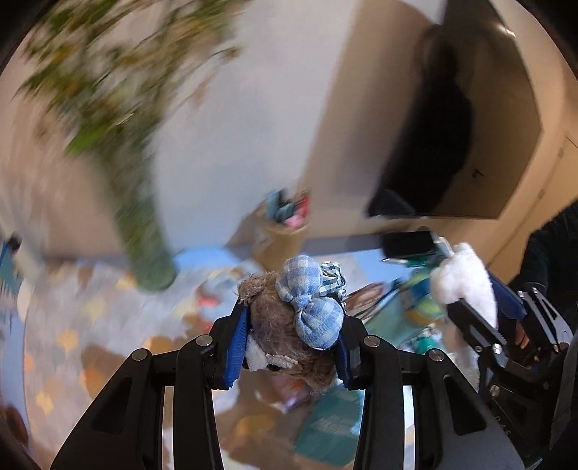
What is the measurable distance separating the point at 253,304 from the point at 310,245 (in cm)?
40.3

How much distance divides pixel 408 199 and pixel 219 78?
37.5cm

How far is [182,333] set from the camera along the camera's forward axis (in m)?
0.302

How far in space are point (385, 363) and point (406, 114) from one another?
0.433 meters

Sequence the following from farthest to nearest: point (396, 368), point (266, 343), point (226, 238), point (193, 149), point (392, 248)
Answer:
point (392, 248) > point (226, 238) > point (193, 149) > point (266, 343) > point (396, 368)

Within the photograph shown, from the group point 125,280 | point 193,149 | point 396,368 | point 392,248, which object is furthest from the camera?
point 392,248

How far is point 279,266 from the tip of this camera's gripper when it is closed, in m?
0.272

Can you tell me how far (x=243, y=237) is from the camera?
452mm

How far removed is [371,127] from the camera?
0.339 m

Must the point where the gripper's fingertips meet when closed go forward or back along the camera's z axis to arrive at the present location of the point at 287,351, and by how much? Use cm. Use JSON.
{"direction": "back", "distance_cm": 3.8}

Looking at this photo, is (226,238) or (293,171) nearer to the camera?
(293,171)

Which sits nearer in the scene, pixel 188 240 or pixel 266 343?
pixel 266 343

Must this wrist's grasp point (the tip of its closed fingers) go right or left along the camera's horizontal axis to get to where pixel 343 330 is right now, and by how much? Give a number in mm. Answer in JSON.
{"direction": "right", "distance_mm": 25}

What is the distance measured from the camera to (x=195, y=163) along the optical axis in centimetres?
30.2

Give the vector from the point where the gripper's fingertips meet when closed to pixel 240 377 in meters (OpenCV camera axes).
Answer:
(-0.067, 0.165, 0.146)

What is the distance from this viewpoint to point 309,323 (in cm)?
8.7

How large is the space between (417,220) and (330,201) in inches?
14.12

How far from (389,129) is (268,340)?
1.353 feet

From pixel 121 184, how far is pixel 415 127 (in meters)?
0.402

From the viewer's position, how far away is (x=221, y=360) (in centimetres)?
7.0

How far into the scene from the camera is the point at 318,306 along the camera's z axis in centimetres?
9.0

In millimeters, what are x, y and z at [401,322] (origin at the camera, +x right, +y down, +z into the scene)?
(134, 95, 223)

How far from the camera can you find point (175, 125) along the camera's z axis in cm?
24.7

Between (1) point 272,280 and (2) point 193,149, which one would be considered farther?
(2) point 193,149

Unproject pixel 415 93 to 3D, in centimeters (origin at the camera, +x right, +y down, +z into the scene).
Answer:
(24.0, -27.5, 29.3)

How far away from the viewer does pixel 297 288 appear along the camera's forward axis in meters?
0.098

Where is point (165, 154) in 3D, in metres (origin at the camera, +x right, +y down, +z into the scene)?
(-0.175, -0.126, 0.271)
